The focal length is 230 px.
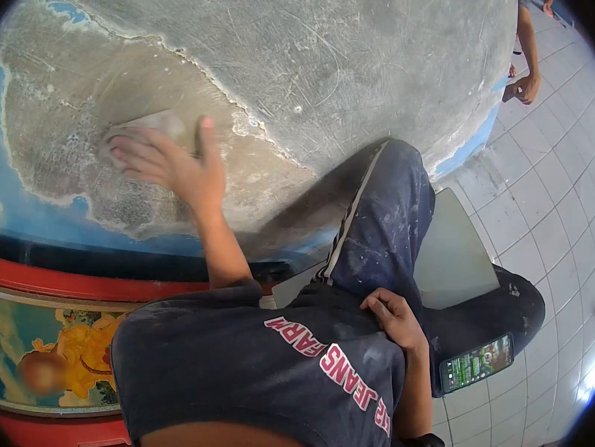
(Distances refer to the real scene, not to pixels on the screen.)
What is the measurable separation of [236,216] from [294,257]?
581 millimetres

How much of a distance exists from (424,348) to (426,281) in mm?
205

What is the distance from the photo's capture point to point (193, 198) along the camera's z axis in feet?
0.924

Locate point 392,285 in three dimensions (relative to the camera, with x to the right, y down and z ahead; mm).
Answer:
(184, 118, 406)

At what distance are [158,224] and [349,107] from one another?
0.422m

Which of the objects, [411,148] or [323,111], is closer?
[323,111]

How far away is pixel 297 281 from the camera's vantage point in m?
0.659

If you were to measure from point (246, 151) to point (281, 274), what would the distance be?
2.256ft

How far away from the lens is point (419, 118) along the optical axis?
0.415 meters

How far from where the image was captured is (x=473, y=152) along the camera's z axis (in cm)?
70.7

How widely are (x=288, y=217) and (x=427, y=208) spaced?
36.5 cm

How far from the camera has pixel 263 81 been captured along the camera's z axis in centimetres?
23.9

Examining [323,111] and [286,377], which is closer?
[286,377]

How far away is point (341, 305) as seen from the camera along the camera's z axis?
15.36 inches

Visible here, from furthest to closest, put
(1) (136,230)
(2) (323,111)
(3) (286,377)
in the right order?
(1) (136,230)
(2) (323,111)
(3) (286,377)

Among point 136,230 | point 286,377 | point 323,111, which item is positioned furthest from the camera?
point 136,230

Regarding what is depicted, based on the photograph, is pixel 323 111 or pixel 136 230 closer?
pixel 323 111

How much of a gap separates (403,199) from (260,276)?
2.009 feet

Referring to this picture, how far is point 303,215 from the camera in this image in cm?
66.9

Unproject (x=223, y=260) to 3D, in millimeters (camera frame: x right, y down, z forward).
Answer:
(-114, 56, 337)

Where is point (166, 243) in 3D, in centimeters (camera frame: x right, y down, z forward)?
(-30.8, 4.8, 47.6)

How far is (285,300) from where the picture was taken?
0.653 meters

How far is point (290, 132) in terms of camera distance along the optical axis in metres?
0.342
